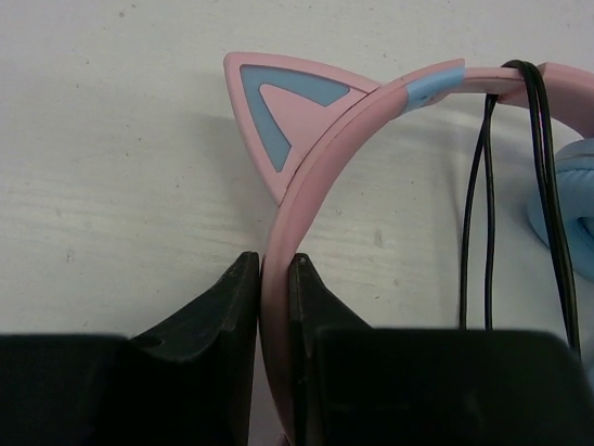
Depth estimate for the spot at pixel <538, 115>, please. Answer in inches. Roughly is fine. 6 inches, roughly.
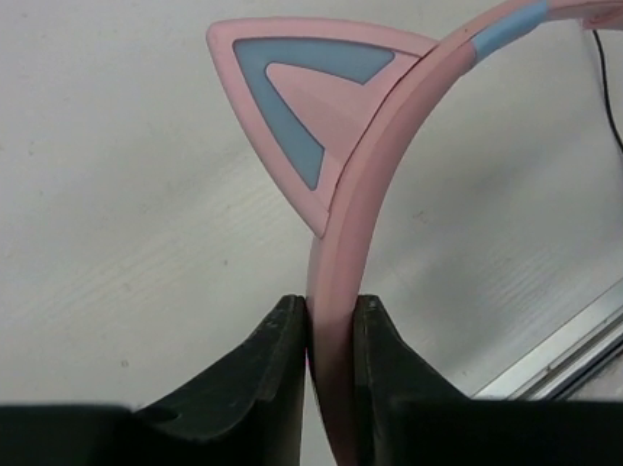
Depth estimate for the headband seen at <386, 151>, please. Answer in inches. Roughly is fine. 5 inches, roughly.
